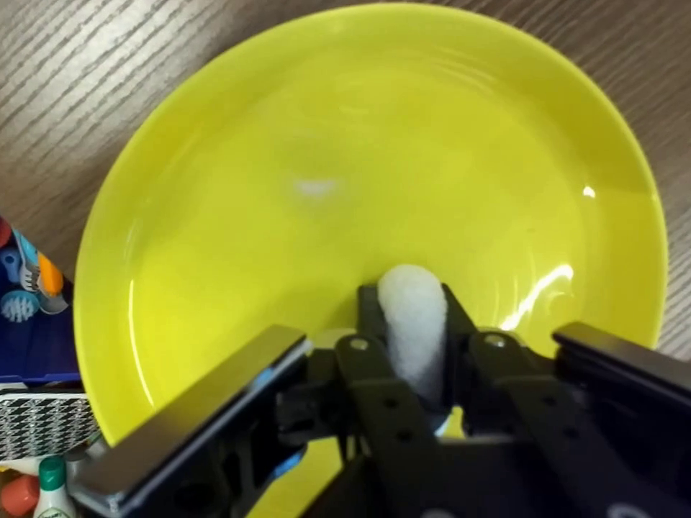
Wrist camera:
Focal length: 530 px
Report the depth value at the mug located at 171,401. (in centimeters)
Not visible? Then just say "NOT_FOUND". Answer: NOT_FOUND
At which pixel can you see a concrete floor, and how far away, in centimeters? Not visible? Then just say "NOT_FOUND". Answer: NOT_FOUND
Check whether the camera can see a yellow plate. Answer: yep
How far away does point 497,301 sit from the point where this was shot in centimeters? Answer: approx. 18.8 cm
